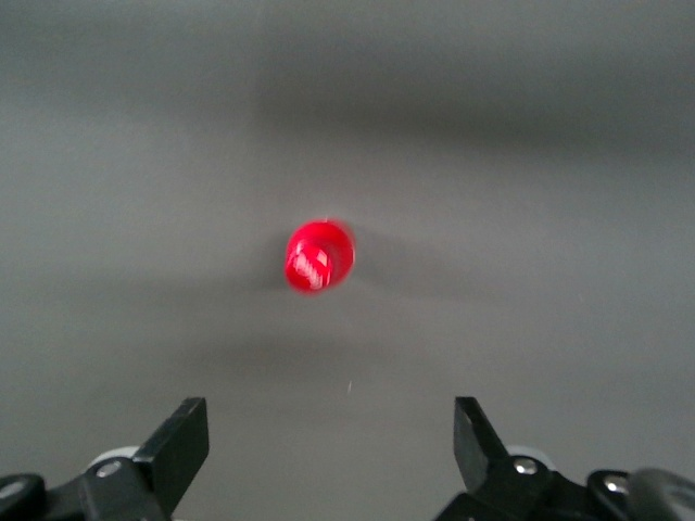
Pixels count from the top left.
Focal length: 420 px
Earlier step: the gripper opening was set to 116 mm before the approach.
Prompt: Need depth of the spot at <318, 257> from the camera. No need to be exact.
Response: 0.28 metres

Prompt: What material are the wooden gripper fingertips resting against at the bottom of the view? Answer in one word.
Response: Nothing; the gripper fingers are black and don't look wooden, and they aren't resting against anything.

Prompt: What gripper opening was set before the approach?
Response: 116 mm

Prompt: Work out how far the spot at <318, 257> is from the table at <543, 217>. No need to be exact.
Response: 0.26 metres

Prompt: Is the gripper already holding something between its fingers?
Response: No, it's empty.

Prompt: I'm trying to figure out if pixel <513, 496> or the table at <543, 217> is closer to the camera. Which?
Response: Pixel <513, 496>

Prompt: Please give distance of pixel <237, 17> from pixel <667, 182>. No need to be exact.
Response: 0.45 metres

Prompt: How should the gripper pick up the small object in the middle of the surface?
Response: Center the open fingers on either side of it, then close gently so it doesn't tip or roll away.

